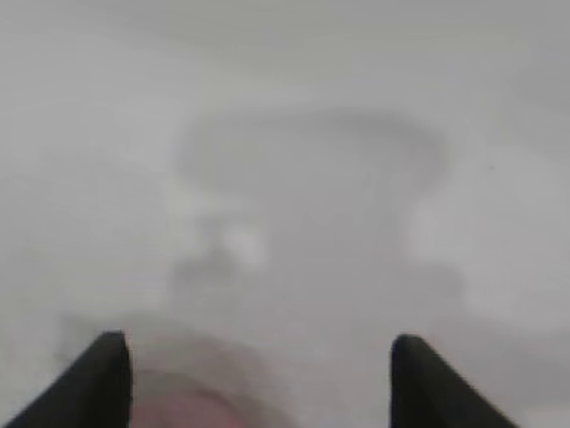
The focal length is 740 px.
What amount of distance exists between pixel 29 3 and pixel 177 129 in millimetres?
71

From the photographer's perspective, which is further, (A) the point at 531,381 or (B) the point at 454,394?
(A) the point at 531,381

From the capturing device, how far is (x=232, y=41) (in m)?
0.261

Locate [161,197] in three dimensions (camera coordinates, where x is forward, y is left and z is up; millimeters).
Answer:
(261, 44, 6)

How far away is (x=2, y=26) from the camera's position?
0.266 m

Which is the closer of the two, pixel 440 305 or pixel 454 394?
pixel 454 394

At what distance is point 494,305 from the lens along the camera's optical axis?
25.4 cm

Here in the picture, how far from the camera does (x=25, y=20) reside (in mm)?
266

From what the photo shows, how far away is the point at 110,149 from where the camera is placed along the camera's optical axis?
0.861ft

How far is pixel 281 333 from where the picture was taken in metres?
0.257

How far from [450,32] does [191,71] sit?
0.299 ft

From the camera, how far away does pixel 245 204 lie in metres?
0.259

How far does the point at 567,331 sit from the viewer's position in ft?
0.827

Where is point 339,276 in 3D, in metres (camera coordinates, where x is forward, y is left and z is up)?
(0.257, -0.019, -0.022)

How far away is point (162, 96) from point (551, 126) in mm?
135

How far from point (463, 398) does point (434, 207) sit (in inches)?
6.29

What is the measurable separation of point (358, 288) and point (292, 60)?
0.273ft

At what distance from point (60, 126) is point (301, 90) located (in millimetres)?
87

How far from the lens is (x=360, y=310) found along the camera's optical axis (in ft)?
0.839

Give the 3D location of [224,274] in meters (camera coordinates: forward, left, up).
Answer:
(0.259, 0.021, -0.021)

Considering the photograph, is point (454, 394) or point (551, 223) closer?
point (454, 394)
